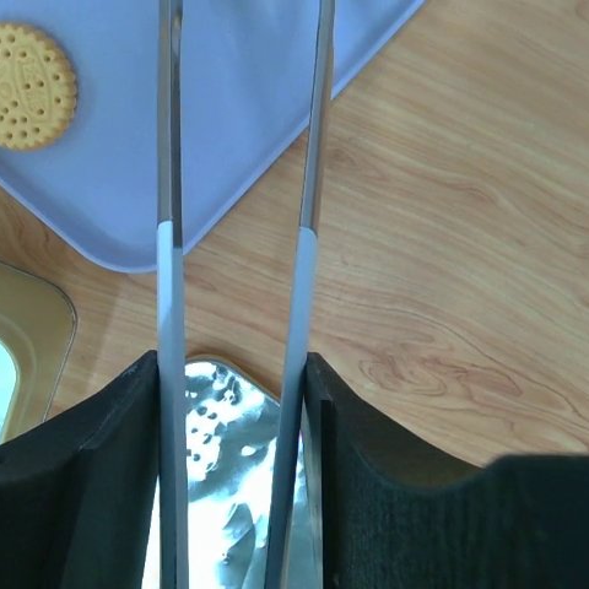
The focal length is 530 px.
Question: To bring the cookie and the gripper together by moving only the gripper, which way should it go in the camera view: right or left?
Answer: left

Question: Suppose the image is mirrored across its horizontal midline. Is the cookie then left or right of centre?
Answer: left

